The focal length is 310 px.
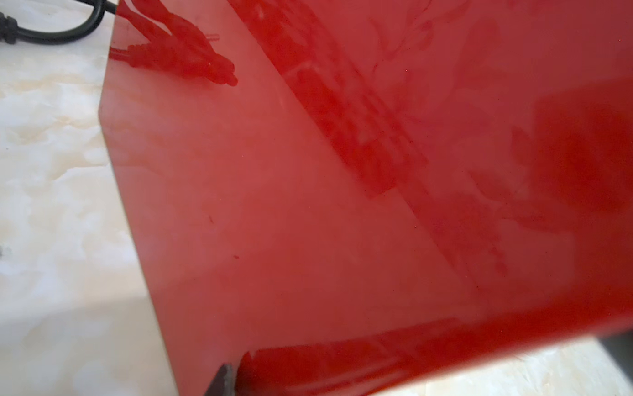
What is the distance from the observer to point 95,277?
13.1cm

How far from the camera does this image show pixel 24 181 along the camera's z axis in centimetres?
13.5

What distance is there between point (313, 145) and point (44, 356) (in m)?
0.131

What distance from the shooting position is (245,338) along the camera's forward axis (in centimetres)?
9.1

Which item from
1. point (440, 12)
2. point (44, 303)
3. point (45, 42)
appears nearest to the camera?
point (440, 12)

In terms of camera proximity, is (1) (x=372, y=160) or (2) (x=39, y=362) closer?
(1) (x=372, y=160)

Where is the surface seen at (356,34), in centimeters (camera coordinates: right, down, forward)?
(0.8, -3.1, 6.4)

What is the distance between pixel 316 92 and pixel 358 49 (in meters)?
0.012

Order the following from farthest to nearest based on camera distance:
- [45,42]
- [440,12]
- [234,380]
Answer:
[45,42]
[234,380]
[440,12]

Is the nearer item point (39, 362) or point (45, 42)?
point (39, 362)

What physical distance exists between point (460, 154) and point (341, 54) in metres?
0.031

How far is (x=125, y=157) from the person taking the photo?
0.482 ft

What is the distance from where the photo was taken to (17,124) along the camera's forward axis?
14.6cm

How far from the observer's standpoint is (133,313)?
0.433 feet

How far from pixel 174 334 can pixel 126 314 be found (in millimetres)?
27

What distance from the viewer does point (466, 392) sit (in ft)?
0.728

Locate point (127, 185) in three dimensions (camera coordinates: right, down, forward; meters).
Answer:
(-0.097, -0.006, 0.148)

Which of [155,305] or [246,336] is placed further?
[155,305]

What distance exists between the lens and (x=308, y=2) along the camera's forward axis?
0.228 feet

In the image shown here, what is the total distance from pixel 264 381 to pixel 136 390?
0.072m

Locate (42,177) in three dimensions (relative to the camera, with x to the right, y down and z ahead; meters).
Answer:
(-0.137, -0.010, 0.140)

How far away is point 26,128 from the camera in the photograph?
0.485 feet

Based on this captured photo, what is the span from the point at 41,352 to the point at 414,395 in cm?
19.9
